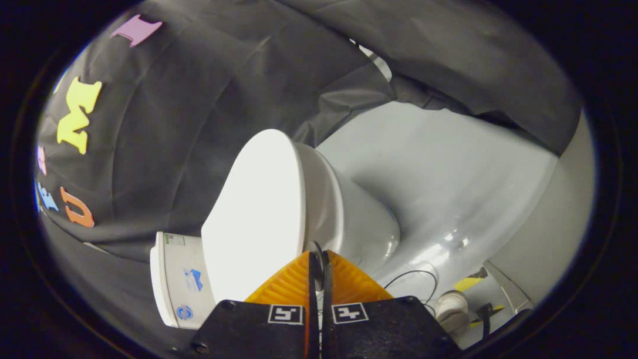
[request] Tell me how far into the scene the grey floor near <453, 181> sits, measured from the camera.
A: 2785 mm
B: 853 mm
C: 1541 mm
D: 472 mm
[reply] D
[request] Estimate depth: the spot at pixel <390, 145>.
A: 408 mm
B: 250 mm
C: 667 mm
[reply] C
[request] Looking at this photo, what's the depth of the spot at pixel <390, 194>?
A: 598 mm
B: 347 mm
[reply] A
[request] What is the Euclidean distance between the spot at pixel <390, 194> and the grey floor near <453, 181>?
A: 408 mm
B: 752 mm
C: 221 mm
D: 1386 mm
[reply] C
[request] The spot at pixel <385, 185>: more than 420 mm from the lens or not?
A: No
B: Yes
[reply] B
[request] how much further back is the spot at pixel <386, 107> compared to the spot at pixel <453, 69>
A: 109 mm
B: 225 mm
C: 461 mm
D: 53 mm
[reply] C
[request] What's the z-distance of the spot at pixel <256, 118> from the camera?
A: 5543 mm
B: 864 mm
C: 1606 mm
D: 2983 mm
[reply] B
